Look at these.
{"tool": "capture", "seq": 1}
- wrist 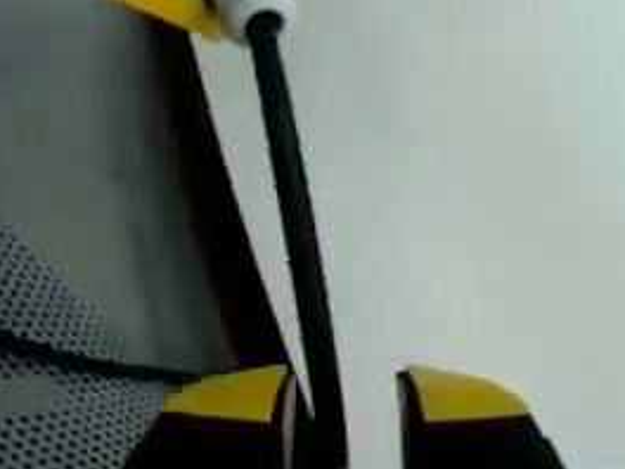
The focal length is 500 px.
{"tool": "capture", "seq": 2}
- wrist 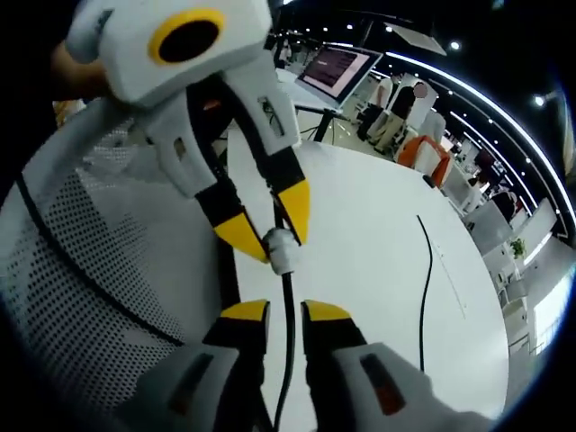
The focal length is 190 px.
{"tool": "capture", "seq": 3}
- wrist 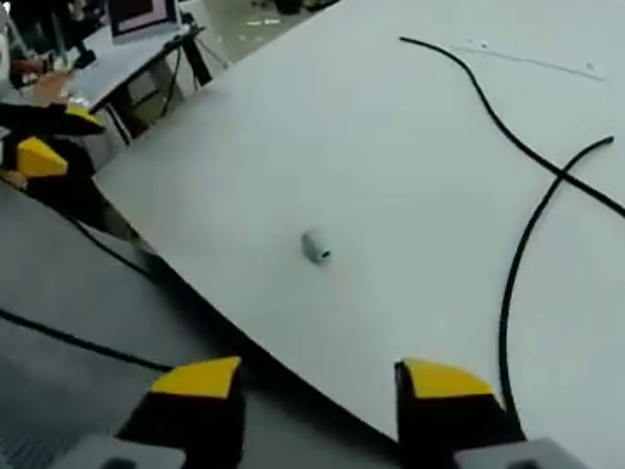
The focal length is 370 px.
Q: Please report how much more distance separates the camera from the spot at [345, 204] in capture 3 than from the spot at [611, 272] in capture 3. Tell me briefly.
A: 149 mm more distance.
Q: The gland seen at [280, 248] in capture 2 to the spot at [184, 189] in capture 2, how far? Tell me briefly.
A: About 72 mm apart.
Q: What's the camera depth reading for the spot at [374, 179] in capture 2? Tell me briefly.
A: Around 599 mm.
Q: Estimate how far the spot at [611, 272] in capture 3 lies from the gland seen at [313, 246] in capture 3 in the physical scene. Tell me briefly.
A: Around 286 mm.
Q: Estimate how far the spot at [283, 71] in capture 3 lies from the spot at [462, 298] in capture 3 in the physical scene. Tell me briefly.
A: Somewhere around 570 mm.
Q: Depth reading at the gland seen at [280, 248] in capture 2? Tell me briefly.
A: Roughly 127 mm.
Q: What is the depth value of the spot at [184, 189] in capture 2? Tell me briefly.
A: The depth is 96 mm.
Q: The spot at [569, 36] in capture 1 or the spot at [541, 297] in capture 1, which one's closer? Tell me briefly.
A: The closer one is the spot at [541, 297] in capture 1.
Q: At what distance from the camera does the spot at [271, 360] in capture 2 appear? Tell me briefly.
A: Its depth is about 187 mm.
